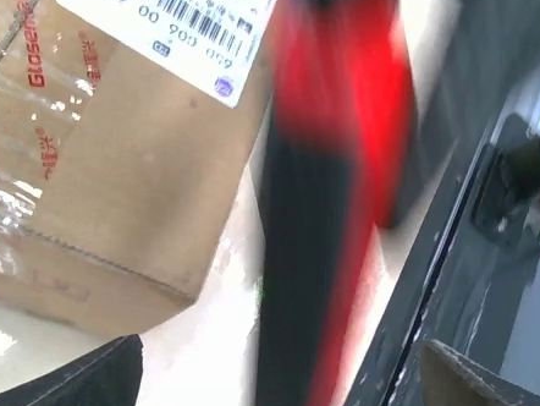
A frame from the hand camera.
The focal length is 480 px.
What horizontal direction, left or right, takes the red-and-black cutter seen at (343,107) to the taped box seen at (75,173) in this picture?
=> Left.
in terms of distance from the camera, is the red-and-black cutter seen at (343,107) farther or closer than the taped box seen at (75,173)?
=> Closer.
